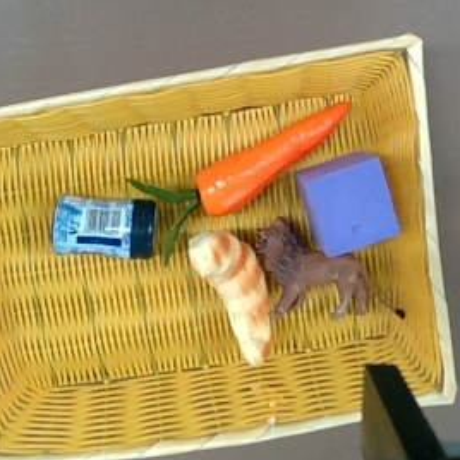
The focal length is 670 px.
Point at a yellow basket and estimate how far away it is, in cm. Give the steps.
Position in the image: (105, 357)
Opposite edges: (159, 80), (225, 445)
Apparent size = sqrt((225 - 159)**2 + (445 - 80)**2) = 371 px
True size ~ 28.8 cm
Distance from the camera = focal length * true size / apparent size = 670 * 28.8 / 371 = 52.0 cm
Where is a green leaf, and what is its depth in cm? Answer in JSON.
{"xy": [174, 232], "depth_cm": 54.1}
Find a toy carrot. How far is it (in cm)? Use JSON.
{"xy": [232, 181], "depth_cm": 51.9}
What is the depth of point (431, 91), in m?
0.554
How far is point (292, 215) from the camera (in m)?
0.555
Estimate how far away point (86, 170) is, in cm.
54.8
